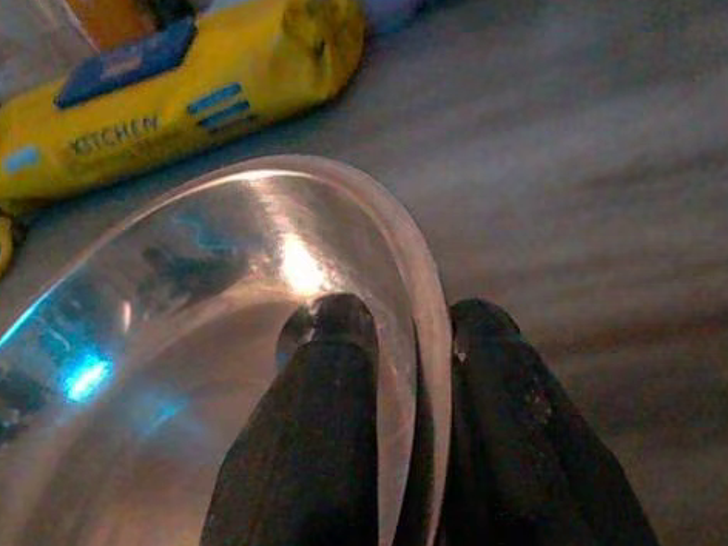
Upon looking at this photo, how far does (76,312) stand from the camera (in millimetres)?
185

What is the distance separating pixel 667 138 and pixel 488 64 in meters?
0.113

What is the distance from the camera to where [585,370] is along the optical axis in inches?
5.37

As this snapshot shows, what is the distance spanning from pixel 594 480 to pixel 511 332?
26 millimetres

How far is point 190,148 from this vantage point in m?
0.351

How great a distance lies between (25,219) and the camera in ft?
1.283

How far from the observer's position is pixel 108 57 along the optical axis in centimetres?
39.2

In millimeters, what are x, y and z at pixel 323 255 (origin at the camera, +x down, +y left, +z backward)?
(-4, 10, -155)

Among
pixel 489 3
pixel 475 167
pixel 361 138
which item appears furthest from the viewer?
pixel 489 3

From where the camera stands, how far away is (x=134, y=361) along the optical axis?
0.187 meters

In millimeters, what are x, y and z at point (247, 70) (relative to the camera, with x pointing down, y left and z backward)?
(-105, 60, -324)

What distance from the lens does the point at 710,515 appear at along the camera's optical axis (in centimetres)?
10.3

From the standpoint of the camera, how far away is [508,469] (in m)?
0.064

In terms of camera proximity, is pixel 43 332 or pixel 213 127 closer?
pixel 43 332

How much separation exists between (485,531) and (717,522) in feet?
0.196

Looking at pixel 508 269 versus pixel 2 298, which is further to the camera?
pixel 2 298

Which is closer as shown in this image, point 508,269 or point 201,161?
point 508,269

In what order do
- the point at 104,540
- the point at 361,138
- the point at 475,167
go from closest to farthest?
the point at 104,540 < the point at 475,167 < the point at 361,138

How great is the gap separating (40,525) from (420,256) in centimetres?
13.5

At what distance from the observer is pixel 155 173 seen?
37.2 cm

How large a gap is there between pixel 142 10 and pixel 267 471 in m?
0.521

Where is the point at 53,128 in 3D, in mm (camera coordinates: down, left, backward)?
(-85, 184, -366)

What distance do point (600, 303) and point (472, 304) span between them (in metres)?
0.070
